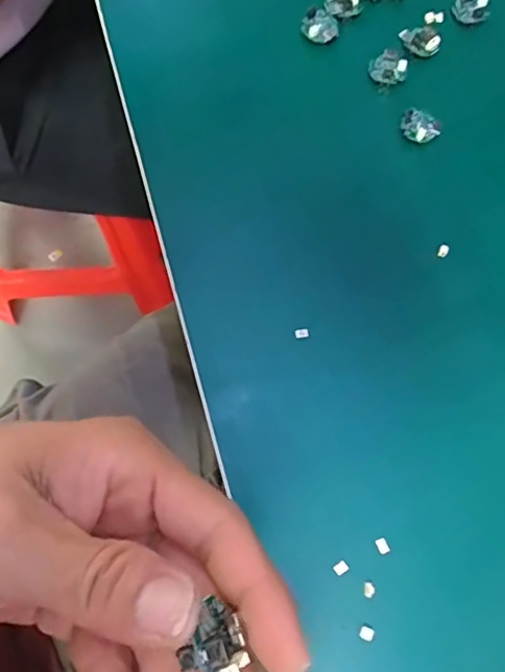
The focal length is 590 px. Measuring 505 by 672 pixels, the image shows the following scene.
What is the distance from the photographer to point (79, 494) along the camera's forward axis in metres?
0.18

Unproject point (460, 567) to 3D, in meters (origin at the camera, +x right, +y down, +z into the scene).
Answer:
(0.105, 0.116, 0.296)

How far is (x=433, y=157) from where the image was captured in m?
0.36

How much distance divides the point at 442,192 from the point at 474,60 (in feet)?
0.33

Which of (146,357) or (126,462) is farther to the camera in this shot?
(146,357)

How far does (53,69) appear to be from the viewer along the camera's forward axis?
519 millimetres

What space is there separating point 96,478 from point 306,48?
0.33m

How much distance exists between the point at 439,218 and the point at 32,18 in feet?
1.31

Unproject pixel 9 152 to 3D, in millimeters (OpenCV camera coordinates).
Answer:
(-233, -176, 561)

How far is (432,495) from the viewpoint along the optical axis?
0.31m

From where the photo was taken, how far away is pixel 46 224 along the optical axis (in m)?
1.12

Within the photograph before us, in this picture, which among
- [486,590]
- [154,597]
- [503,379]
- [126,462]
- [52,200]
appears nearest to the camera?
[154,597]

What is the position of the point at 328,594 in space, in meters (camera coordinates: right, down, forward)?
(0.038, 0.128, 0.293)

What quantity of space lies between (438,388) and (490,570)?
0.10 m

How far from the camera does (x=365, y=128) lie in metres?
0.37

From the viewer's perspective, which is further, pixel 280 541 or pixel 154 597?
pixel 280 541

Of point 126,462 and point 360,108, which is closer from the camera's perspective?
point 126,462

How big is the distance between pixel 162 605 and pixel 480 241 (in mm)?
280

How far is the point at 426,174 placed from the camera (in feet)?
1.19

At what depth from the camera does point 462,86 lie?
0.38 metres

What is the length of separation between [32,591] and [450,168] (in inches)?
12.69

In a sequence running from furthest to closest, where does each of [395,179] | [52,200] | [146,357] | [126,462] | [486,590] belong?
[52,200] → [146,357] → [395,179] → [486,590] → [126,462]

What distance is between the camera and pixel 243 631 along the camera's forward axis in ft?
0.56
